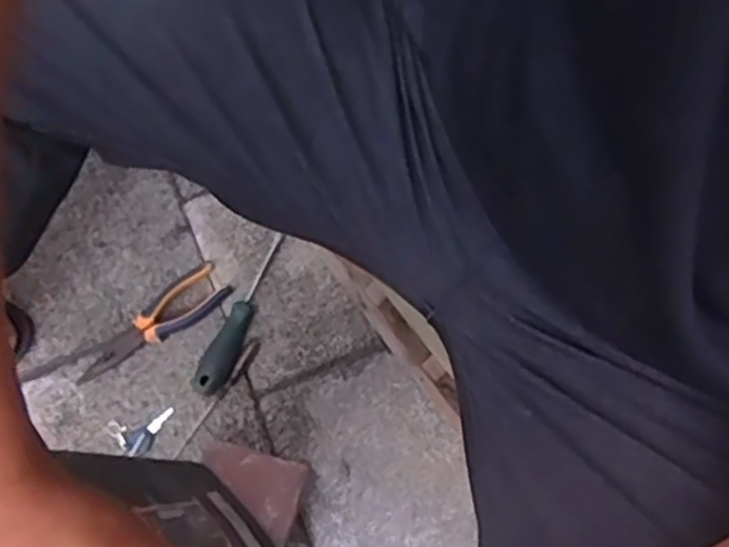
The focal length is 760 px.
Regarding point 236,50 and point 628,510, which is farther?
point 236,50

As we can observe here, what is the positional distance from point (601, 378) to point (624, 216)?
16.1cm

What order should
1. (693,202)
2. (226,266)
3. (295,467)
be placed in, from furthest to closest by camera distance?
(226,266) → (295,467) → (693,202)

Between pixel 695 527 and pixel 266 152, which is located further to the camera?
pixel 266 152

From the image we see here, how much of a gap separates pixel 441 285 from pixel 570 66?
0.686 feet

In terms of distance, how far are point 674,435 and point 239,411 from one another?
52.8 centimetres

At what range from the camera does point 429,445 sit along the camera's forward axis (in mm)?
840

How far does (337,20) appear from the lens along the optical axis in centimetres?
49.7

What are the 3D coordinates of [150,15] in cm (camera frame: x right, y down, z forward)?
(-13.5, -16.2, 48.1)

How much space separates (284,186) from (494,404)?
0.658 ft

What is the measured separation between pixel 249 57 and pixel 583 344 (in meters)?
0.275

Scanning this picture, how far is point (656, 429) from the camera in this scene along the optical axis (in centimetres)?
42.6

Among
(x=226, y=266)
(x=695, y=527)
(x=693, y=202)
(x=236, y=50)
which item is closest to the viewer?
(x=693, y=202)

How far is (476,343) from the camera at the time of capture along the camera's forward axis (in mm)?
483

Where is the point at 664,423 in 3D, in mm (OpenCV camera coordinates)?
(169, 84, 429)

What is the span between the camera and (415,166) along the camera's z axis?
482 mm

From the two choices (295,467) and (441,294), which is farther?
(295,467)

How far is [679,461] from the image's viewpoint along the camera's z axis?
420mm

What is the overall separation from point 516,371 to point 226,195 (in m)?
0.234

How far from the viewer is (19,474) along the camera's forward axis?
0.178 m

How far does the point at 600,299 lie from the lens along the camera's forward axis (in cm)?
35.8

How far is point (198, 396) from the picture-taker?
848 mm

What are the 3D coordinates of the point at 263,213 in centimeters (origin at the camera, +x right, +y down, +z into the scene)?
(-7.1, -4.2, 53.9)
